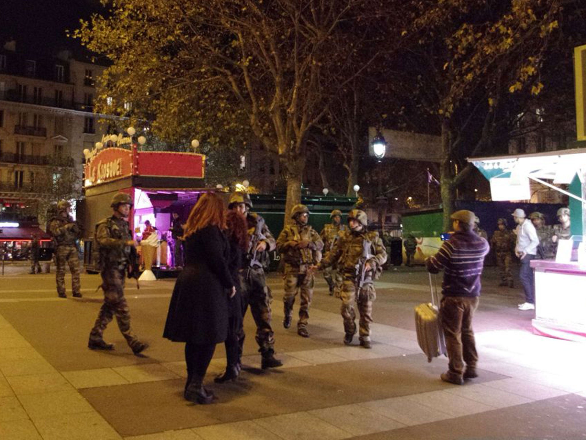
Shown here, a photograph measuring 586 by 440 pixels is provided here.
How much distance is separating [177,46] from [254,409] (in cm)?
1486

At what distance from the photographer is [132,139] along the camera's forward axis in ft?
60.5

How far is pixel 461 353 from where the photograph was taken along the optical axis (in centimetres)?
609

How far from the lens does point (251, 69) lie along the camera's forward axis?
724 inches

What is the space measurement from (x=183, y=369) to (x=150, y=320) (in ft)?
11.2

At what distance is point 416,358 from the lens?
7164 mm

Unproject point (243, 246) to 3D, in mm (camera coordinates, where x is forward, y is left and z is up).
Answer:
(5973, 529, -289)

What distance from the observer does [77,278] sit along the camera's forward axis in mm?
11953

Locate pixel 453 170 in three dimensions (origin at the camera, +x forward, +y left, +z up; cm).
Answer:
(2636, -764, 234)

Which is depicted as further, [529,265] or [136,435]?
[529,265]

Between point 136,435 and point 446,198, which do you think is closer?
point 136,435

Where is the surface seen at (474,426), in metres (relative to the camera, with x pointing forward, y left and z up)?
(4.68, -1.54, -1.75)

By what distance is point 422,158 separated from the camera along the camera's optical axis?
56.0ft

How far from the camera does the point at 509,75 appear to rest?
17.4 meters

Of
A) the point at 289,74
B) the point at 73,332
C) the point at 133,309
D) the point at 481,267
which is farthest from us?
the point at 289,74

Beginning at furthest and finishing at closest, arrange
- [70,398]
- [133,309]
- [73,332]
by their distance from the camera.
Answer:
[133,309] → [73,332] → [70,398]

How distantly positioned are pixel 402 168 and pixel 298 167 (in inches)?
1004

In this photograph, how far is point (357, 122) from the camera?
2414 centimetres

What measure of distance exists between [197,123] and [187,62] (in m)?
2.56

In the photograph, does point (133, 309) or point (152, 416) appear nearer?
point (152, 416)

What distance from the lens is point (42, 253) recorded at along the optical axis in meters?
21.4

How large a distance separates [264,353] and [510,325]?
527 centimetres

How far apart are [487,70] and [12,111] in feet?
164
